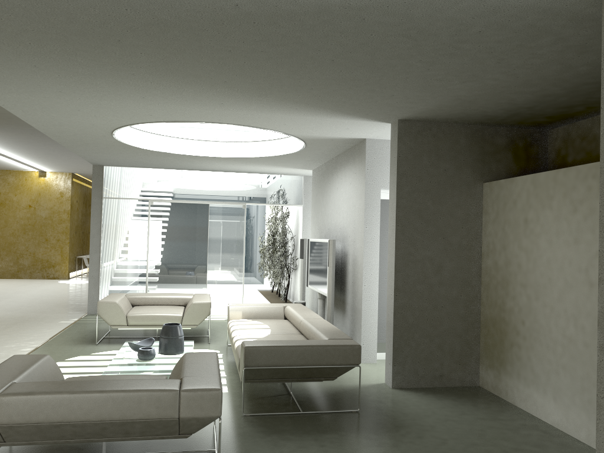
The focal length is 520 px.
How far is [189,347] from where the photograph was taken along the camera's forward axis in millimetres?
5930

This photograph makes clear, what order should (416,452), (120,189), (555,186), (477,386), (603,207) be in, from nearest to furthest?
1. (603,207)
2. (416,452)
3. (555,186)
4. (477,386)
5. (120,189)

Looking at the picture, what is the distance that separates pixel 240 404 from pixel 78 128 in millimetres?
3813

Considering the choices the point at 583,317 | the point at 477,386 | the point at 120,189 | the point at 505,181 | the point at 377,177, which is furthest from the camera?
the point at 120,189

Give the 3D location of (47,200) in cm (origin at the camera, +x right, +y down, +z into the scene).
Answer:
(-779, -78, 1600)

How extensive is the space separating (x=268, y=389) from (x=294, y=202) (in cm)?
549

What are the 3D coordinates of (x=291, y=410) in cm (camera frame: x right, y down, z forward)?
(-9, 157, 447)

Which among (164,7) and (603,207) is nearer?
(603,207)

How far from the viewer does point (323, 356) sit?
4431mm

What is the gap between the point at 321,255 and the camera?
7491mm

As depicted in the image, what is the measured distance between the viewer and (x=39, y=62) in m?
3.79

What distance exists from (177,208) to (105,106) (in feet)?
15.6

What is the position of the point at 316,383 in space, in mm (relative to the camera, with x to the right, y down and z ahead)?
(148, 1600, 5346)

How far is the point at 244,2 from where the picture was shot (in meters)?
2.73

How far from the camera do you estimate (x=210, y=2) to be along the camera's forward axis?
9.01 feet

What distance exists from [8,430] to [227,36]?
2.60m

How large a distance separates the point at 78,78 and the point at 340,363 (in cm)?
316

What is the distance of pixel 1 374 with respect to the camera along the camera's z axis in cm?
325

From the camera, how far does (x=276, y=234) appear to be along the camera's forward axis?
38.7ft

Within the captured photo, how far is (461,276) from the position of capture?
538 cm

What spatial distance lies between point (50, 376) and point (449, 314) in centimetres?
368

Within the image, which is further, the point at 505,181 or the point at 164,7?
the point at 505,181
